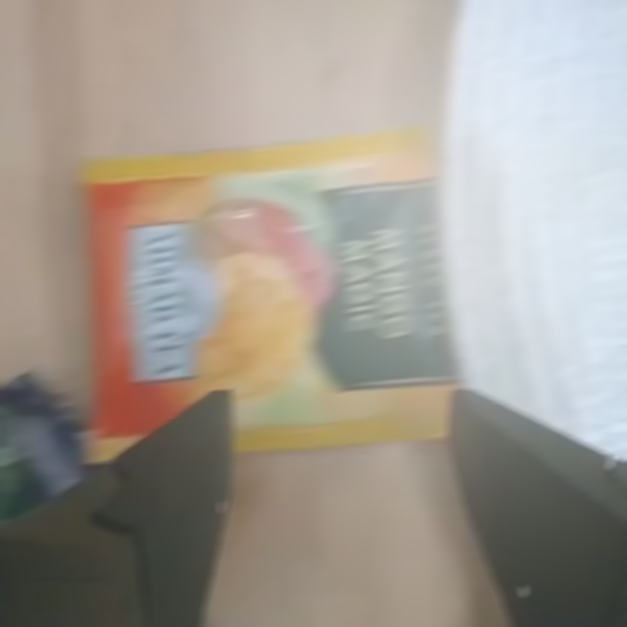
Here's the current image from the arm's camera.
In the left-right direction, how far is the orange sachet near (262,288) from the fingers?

1.9 cm to the left.

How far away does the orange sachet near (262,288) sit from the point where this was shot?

~12.6 cm.

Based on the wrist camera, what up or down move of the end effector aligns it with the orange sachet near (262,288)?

1.7 cm up.

